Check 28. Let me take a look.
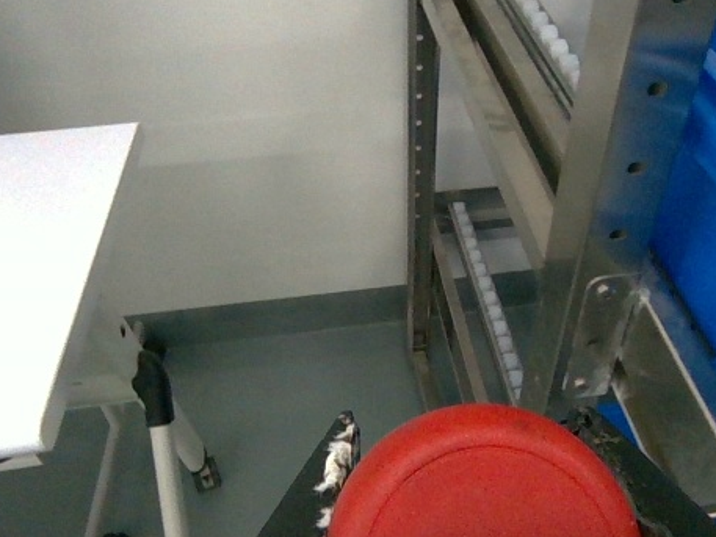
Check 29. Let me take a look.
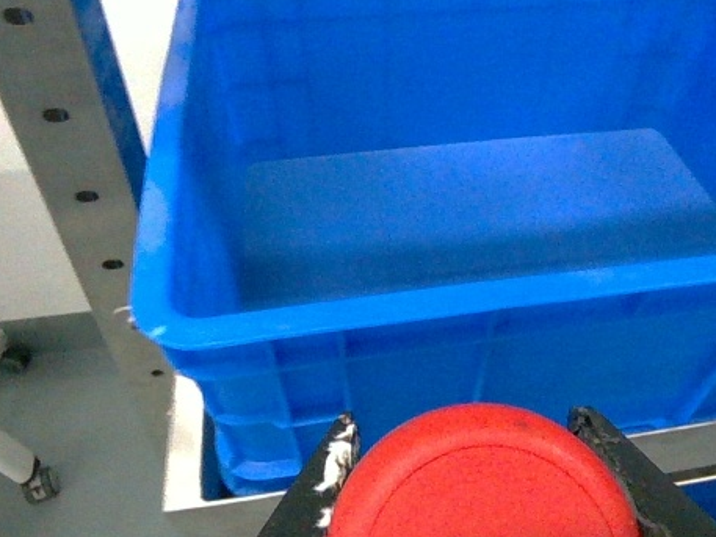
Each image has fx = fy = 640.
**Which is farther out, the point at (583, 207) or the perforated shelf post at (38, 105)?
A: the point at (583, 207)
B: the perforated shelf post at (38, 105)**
A

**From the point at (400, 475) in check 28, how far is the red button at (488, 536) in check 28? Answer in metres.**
0.012 m

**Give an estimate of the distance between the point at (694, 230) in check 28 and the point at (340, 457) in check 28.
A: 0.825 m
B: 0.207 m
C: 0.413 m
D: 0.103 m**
C

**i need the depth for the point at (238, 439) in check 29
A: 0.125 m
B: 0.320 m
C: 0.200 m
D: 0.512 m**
B

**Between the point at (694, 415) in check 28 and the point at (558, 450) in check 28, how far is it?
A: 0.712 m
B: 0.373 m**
B

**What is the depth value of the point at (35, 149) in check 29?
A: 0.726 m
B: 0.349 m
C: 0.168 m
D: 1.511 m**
B

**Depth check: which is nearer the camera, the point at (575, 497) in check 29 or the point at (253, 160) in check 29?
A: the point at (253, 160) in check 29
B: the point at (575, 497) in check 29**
B

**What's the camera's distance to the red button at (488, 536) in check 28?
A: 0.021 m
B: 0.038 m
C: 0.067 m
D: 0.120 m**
C

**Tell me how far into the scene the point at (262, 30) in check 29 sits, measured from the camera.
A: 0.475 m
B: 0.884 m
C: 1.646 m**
A

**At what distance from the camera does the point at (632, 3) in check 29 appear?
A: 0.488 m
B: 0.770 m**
A

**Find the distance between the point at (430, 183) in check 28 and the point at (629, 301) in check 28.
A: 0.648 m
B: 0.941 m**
A

